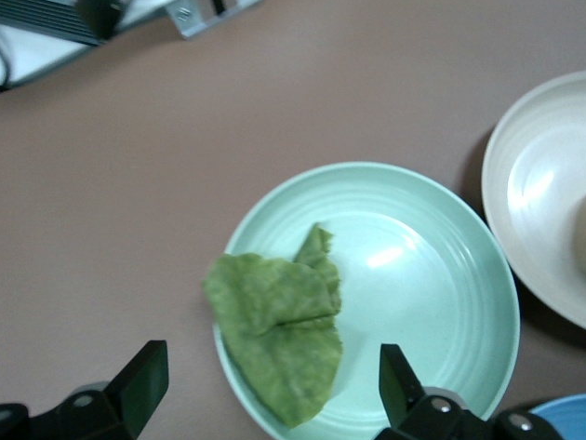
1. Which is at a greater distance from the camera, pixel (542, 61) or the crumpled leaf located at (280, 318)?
pixel (542, 61)
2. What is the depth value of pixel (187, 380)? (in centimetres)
25.4
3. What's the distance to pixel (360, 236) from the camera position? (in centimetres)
26.7
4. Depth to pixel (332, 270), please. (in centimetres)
25.2
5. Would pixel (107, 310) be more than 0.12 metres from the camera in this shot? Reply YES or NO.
YES
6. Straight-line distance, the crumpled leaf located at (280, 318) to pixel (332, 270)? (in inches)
1.9
